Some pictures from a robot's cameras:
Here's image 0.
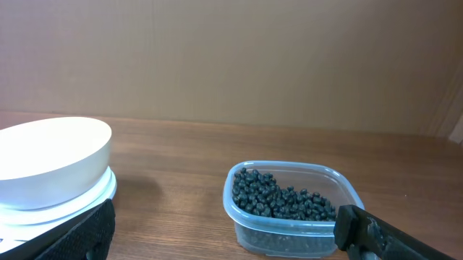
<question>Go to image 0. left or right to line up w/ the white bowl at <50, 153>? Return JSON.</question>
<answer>{"answer": "left"}</answer>
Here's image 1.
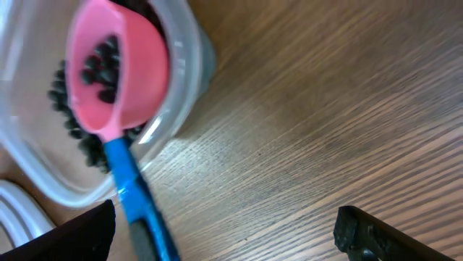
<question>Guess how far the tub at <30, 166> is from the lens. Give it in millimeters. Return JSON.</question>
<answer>{"answer_mm": 163}</answer>
